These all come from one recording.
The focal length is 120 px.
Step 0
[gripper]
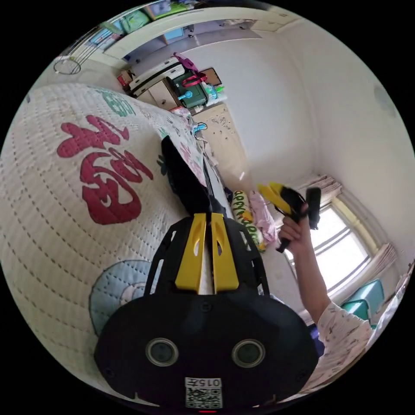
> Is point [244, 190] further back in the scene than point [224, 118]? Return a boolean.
True
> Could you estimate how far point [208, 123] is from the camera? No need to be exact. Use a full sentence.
The photo places point [208, 123] at a depth of 8 ft.
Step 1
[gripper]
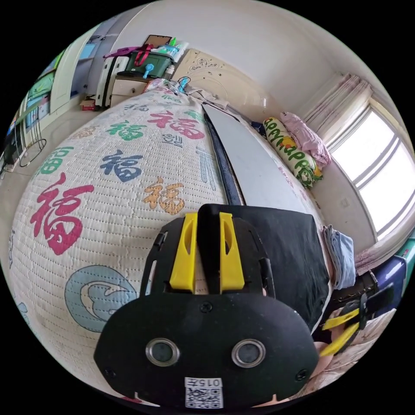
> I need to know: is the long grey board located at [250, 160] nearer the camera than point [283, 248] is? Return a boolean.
False
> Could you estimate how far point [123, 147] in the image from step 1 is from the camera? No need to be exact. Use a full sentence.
From the look of it, point [123, 147] in the image from step 1 is 1 ft from the camera.
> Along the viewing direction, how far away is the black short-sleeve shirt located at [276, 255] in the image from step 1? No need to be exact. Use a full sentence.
From where the picture was taken, the black short-sleeve shirt located at [276, 255] in the image from step 1 is about 1 ft away.
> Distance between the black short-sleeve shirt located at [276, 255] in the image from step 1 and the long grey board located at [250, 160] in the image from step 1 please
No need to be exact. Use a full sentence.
The long grey board located at [250, 160] in the image from step 1 lies at a distance from the black short-sleeve shirt located at [276, 255] in the image from step 1 of about 2 ft.
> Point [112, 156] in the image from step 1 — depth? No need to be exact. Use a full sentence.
Point [112, 156] in the image from step 1 lies at roughly 1 ft from the camera.
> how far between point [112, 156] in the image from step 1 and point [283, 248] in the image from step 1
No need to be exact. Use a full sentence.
The distance of point [112, 156] in the image from step 1 from point [283, 248] in the image from step 1 is about 2 ft.
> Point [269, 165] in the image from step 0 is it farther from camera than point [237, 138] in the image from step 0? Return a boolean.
True
